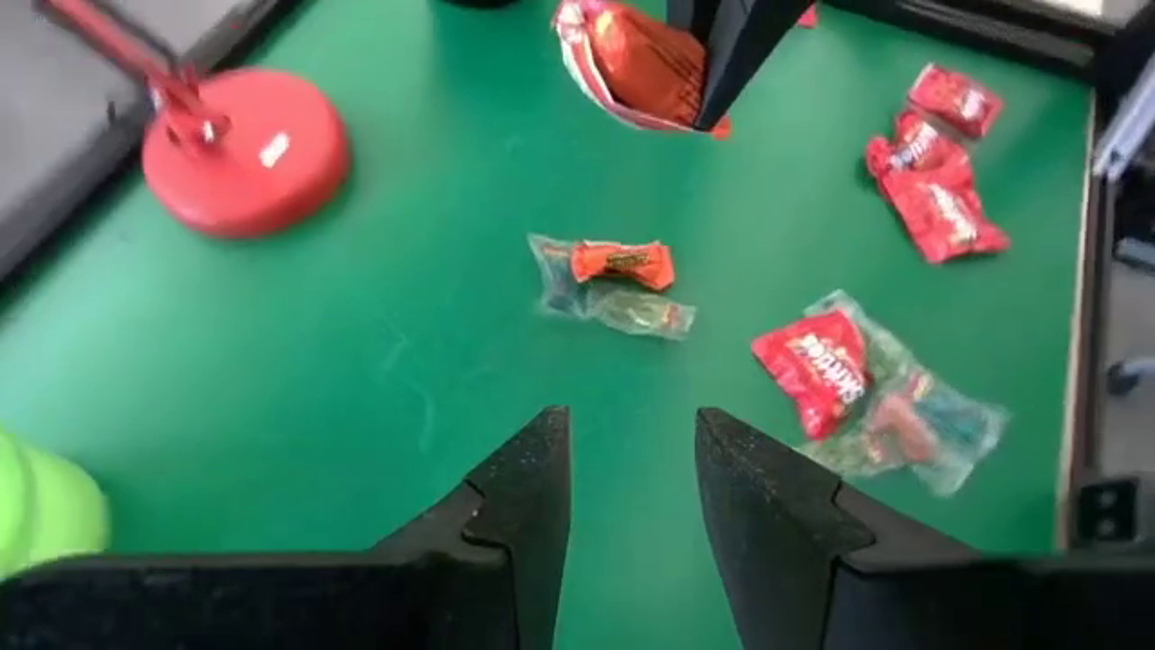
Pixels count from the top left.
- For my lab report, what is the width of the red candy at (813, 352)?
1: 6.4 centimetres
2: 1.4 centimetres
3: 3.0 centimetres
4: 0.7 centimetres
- 1
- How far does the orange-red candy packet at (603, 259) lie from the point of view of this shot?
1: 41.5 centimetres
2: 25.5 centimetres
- 1
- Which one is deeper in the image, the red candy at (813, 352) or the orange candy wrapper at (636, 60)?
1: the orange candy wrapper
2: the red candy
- 2
